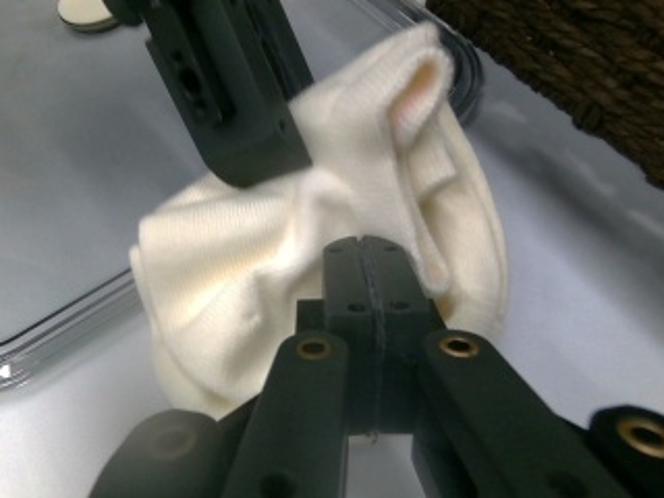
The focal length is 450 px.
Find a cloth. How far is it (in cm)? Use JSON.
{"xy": [225, 254], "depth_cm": 9.0}
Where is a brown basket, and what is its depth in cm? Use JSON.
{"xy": [644, 65], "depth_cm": 11.6}
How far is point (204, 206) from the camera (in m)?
0.092
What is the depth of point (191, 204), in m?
0.093
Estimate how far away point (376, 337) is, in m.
0.067
